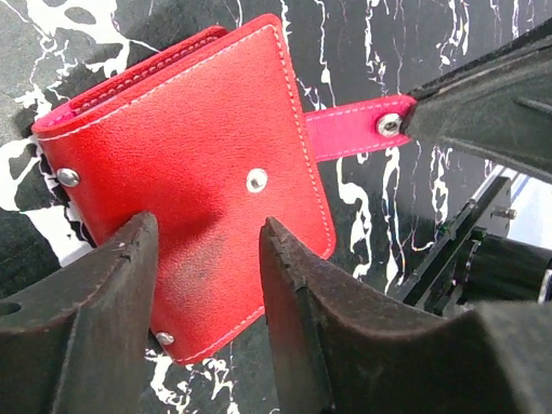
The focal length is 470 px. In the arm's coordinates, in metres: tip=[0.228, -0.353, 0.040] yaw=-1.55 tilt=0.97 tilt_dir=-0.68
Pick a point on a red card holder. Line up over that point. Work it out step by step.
Red card holder: pixel (181, 142)
Spot straight below the gripper: (195, 218)
Error right in the image: about -0.007 m
Error up in the image: about 0.026 m
Image right, in the arm's axes = (cos(yaw), sin(yaw)) = (cos(-1.55), sin(-1.55)) = (0.021, -1.000)
Image up, in the arm's axes = (-sin(yaw), cos(yaw)) = (1.000, 0.021)
Move = error right * image right + error up * image up = -0.007 * (0.021, -1.000) + 0.026 * (1.000, 0.021) = (0.026, 0.008) m
New position = tip + move = (0.228, -0.353) + (0.026, 0.008) = (0.254, -0.345) m
Distance to move = sqrt(0.026^2 + 0.008^2) = 0.027 m
Lined up before the move (within 0.02 m)? 0.027 >= 0.02, so no
